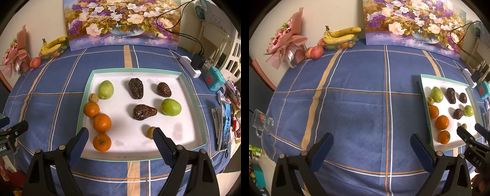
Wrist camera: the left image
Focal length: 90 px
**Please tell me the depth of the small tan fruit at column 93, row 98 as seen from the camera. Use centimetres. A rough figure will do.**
Roughly 22 centimetres

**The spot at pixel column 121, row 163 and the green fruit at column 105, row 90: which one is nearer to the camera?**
The spot at pixel column 121, row 163

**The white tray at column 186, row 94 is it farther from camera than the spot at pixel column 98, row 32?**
No

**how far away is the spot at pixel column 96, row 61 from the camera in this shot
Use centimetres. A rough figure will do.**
Roughly 32 centimetres

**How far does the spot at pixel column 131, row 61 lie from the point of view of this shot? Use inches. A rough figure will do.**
Roughly 12 inches

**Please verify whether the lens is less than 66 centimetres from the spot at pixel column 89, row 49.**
Yes

